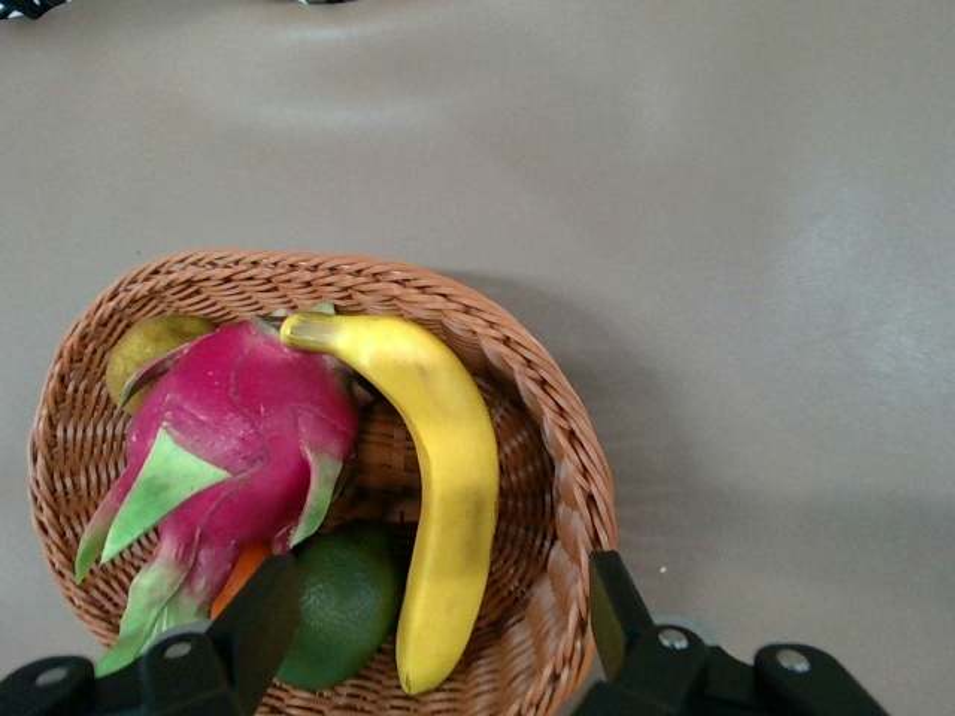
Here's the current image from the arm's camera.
How far does the basket seen at (573, 492) sit to either side of the jaws (inches)?
Answer: Right by 1.9 in.
Estimate how far from the lens the basket seen at (573, 492) is. Measure in inches.
Answer: Approx. 9.3 in.
